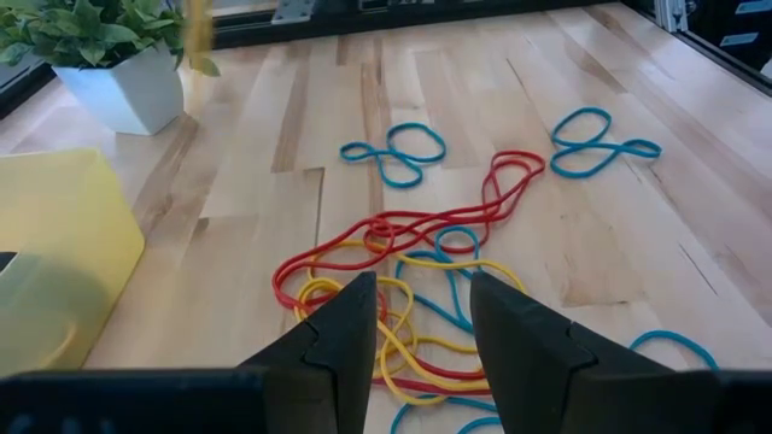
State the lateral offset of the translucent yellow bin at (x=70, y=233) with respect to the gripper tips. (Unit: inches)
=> left: 6.7
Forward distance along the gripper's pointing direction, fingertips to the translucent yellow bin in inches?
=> 3.2
